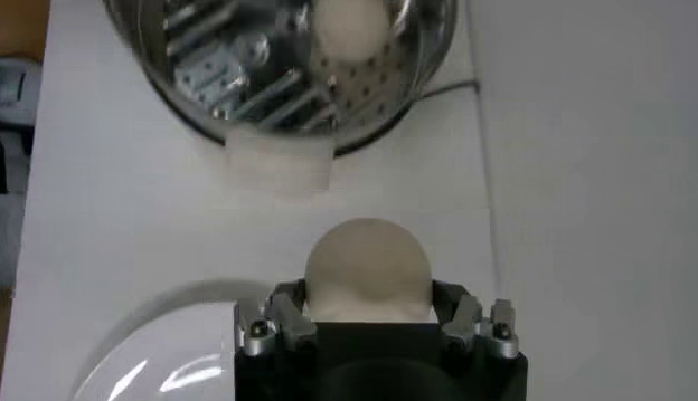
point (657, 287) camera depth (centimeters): 29.1
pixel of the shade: shade not visible
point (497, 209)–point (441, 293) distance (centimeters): 34.9
